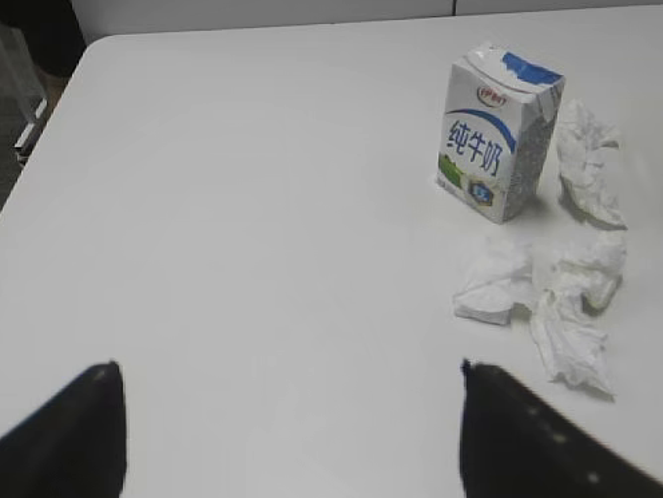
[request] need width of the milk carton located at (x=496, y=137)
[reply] It measures about 8 centimeters.
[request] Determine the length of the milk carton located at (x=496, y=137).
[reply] It measures roughly 11 centimeters.
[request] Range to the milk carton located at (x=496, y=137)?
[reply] The depth is 45 centimeters.
